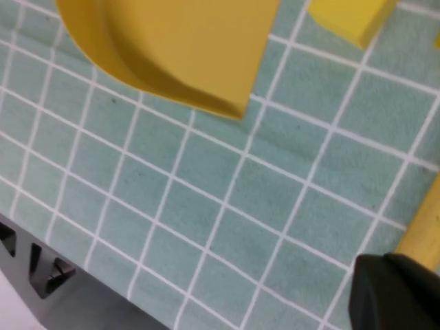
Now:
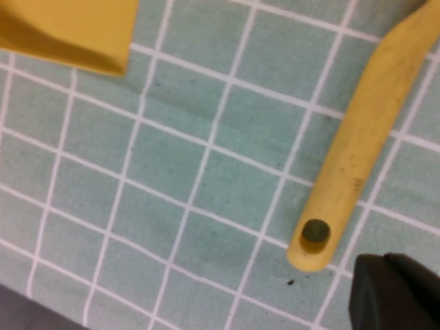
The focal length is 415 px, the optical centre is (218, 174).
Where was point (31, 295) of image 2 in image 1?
[130, 297]
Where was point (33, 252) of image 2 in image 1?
[138, 259]
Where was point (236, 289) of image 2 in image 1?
[321, 317]
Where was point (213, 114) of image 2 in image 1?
[314, 156]
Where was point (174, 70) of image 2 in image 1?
[282, 116]
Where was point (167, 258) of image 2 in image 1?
[258, 280]
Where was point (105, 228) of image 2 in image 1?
[204, 246]
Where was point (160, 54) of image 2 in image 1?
[270, 102]
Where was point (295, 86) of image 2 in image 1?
[394, 139]
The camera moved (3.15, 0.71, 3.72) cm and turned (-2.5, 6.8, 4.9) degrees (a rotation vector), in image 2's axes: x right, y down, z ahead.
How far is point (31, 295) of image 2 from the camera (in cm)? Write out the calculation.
Match in image 1: (130, 297)
Lens distortion: small
Without the rotation = (130, 297) rotated by (2.5, -6.8, -4.9) degrees = (89, 290)
Shift in x = 89 - 31 = 58 px
Pixels from centre = 89 - 218 = -129 px
Depth = (focal length × move right - pixels from centre × move ahead) / shift = (415 × 3.15 - (-129) × 3.72) / 58 = (1307.25 - (-479.88)) / 58 = 1787.13 / 58 = 30.8 cm
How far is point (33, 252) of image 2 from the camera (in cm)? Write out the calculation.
Match in image 1: (138, 259)
Lens distortion: small
Without the rotation = (138, 259) rotated by (2.5, -6.8, -4.9) degrees = (93, 251)
Shift in x = 93 - 33 = 60 px
Pixels from centre = 93 - 218 = -125 px
Depth = (focal length × move right - pixels from centre × move ahead) / shift = (415 × 3.15 - (-125) × 3.72) / 60 = (1307.25 - (-465)) / 60 = 1772.25 / 60 = 29.5 cm
